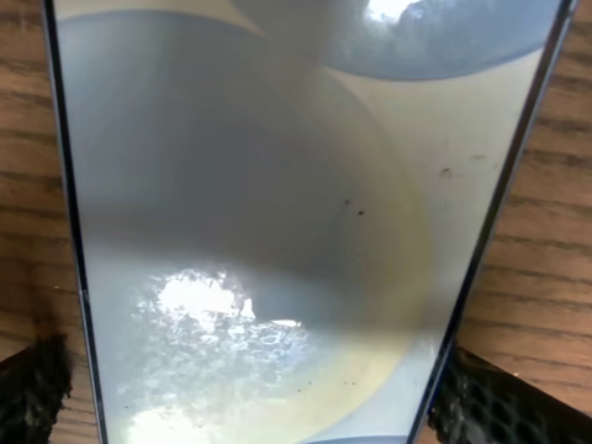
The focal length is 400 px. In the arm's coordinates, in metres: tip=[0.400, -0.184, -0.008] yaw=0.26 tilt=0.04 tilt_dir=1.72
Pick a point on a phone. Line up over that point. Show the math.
Phone: pixel (294, 131)
Where the gripper would land: (243, 364)
Offset right in the picture ≈ 0.008 m
Offset up in the picture ≈ 0.057 m
Picture right, in the arm's axes = (cos(yaw), sin(yaw)) = (cos(0.26), sin(0.26)) = (0.966, 0.257)
Picture up, in the arm's axes = (-sin(yaw), cos(yaw)) = (-0.257, 0.966)
Move = offset right · picture right + offset up · picture up = 0.008 · (0.966, 0.257) + 0.057 · (-0.257, 0.966) = (-0.007, 0.057) m
Goal = tip + move = (0.400, -0.184) + (-0.007, 0.057) = (0.393, -0.127) m
Length of the move = √((-0.007)² + 0.057²) = 0.057 m
Lined up before the move (within 0.02 m)? 0.057 ≥ 0.02, so no
